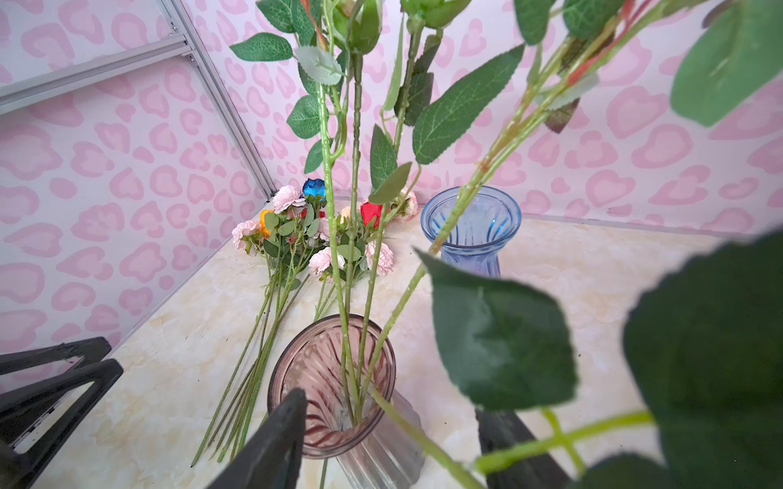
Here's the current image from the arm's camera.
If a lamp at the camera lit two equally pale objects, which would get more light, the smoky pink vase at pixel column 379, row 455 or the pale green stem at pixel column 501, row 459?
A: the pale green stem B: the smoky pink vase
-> A
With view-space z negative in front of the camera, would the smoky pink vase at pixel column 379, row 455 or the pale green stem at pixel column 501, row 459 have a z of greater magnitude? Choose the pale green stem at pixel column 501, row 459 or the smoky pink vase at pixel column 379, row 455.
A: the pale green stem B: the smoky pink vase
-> B
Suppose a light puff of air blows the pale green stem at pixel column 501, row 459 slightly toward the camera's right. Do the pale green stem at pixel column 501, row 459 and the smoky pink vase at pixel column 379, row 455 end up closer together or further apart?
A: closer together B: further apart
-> B
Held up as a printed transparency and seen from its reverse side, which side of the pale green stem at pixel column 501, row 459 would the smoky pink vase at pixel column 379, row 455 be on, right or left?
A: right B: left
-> A
